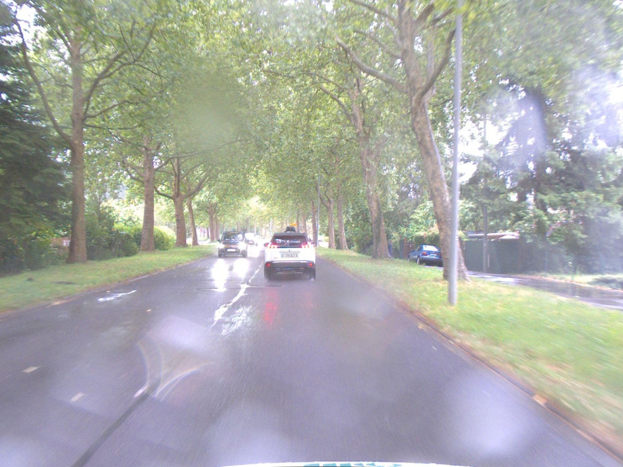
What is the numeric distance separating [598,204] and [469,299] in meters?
16.7

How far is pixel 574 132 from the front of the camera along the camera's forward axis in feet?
92.8

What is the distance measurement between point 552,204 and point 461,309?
1765 cm

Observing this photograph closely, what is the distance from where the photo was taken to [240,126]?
1663 inches

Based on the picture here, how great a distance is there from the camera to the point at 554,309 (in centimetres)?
1271

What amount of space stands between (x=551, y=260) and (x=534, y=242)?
1116mm

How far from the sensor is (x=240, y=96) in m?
41.3

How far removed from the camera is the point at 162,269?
84.9 ft

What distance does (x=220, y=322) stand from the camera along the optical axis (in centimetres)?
1082

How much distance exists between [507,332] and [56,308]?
29.5ft

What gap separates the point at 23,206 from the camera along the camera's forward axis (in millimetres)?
29622

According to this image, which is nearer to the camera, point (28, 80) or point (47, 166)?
point (47, 166)

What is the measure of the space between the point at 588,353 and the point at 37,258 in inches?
1258

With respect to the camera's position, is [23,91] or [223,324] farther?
[23,91]

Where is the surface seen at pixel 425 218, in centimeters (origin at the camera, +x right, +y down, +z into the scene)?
(1099, -137, 6064)

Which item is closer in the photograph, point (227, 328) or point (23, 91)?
point (227, 328)

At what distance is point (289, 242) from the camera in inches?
814

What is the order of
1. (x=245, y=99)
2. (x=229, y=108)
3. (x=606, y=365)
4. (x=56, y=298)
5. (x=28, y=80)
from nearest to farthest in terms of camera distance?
(x=606, y=365)
(x=56, y=298)
(x=28, y=80)
(x=245, y=99)
(x=229, y=108)

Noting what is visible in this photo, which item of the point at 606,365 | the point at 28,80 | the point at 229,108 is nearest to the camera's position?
the point at 606,365

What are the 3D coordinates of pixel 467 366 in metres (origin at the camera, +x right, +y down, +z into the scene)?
(1.81, 1.48, 7.29)

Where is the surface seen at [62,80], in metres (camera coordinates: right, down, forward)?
(-11.44, -6.68, 28.95)

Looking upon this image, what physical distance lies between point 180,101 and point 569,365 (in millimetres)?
22780

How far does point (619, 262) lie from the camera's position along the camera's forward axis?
30239 mm
